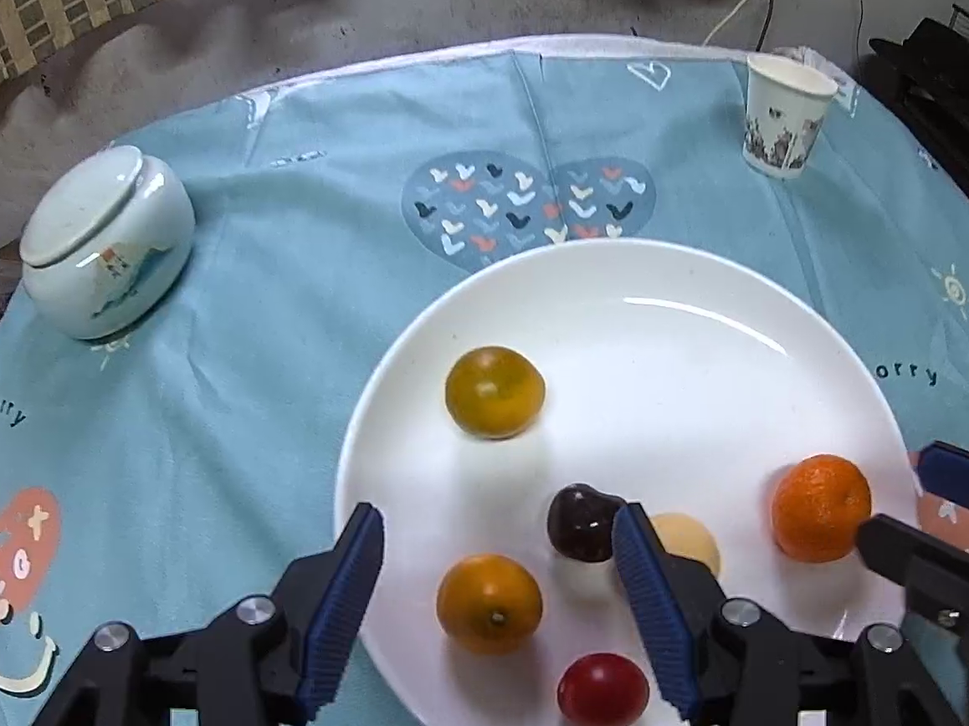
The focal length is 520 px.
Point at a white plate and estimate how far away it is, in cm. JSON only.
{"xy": [664, 319], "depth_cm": 25.0}
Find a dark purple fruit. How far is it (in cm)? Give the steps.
Pixel: (582, 523)
Endpoints: (573, 560), (591, 486)
Span in the image = sqrt((591 - 573)^2 + (560 - 486)^2) = 76 px
Actual span: about 2.9 cm
Depth = focal length * actual span / span in the image = 520 * 2.9 / 76 = 19.8 cm
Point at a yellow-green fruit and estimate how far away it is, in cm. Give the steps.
Pixel: (492, 393)
Endpoints: (444, 393), (546, 393)
Span in the image = 546 - 444 = 102 px
Actual span: about 4.2 cm
Depth = focal length * actual span / span in the image = 520 * 4.2 / 102 = 21.4 cm
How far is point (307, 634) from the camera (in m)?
0.07
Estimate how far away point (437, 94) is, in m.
0.38
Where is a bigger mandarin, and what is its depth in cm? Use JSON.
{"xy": [822, 507], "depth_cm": 16.9}
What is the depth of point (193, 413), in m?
0.24
